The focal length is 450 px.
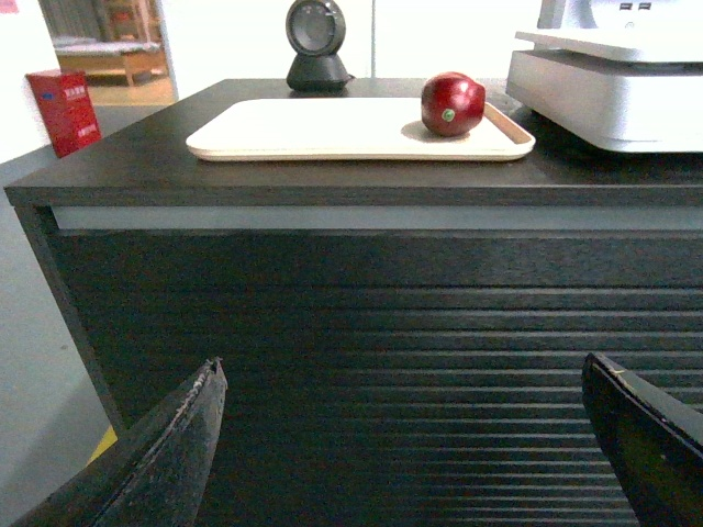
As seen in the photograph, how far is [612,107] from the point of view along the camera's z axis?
12.84 inches

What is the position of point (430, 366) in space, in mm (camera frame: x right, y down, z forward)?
(62, 85, 405)

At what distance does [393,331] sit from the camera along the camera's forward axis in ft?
1.280

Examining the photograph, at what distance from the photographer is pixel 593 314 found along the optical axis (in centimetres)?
37.7

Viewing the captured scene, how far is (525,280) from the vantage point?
36.2cm

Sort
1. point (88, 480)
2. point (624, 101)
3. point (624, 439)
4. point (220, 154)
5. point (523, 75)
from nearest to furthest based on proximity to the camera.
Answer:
point (88, 480) → point (624, 439) → point (624, 101) → point (220, 154) → point (523, 75)

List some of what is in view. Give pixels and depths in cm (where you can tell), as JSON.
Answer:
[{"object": "mango", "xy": [452, 104], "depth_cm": 40.2}, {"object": "red box", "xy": [64, 109]}]

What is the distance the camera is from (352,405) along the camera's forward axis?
1.406ft

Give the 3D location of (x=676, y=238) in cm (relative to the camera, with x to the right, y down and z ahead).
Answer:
(24.4, -2.7, 34.3)

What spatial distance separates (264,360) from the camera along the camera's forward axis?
40.4 cm

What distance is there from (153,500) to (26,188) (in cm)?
36.4

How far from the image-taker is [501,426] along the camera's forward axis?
1.449 ft

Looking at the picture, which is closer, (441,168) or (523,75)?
(441,168)

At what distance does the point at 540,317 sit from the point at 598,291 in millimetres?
50

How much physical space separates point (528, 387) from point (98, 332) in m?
0.400

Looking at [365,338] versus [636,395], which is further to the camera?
[365,338]

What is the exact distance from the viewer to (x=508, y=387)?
16.52 inches

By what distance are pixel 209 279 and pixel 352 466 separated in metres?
0.254
